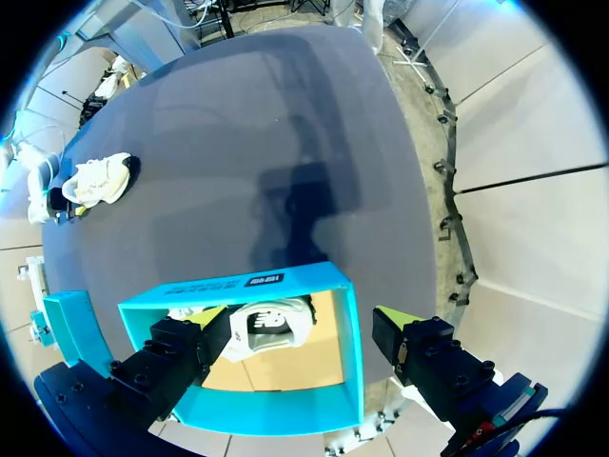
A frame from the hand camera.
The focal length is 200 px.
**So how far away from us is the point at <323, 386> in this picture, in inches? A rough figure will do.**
It's 14 inches away.

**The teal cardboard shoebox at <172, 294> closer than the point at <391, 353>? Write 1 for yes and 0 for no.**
0

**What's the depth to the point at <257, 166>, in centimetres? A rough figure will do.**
Looks like 35 centimetres.

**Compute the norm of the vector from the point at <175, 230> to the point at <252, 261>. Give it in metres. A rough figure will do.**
I get 0.18 metres.

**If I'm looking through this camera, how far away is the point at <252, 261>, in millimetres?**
About 356 millimetres from the camera.

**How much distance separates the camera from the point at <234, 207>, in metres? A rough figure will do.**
About 0.35 metres.

